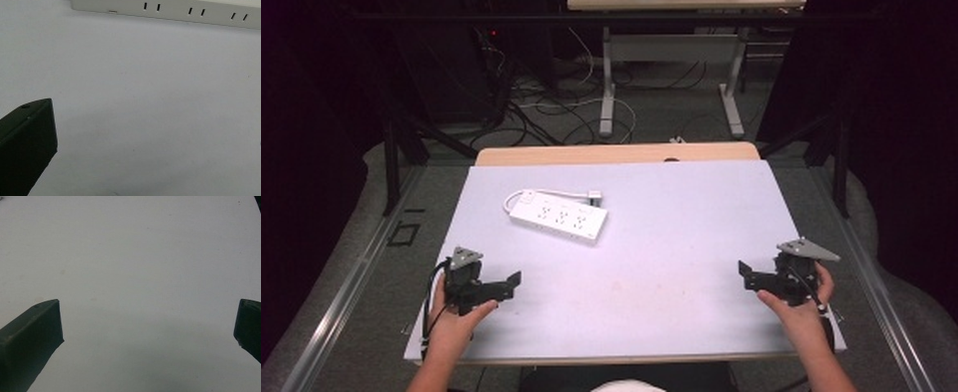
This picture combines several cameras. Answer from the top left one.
Tell me if the strip seen at <183, 4> is beyond 9 centimeters from the camera. Return a boolean.
=> True
Tell me if point <195, 176> is beyond 5 centimeters from the camera. Return a boolean.
=> True
Tell me if point <153, 69> is beyond 7.5 centimeters from the camera. Return a boolean.
=> True
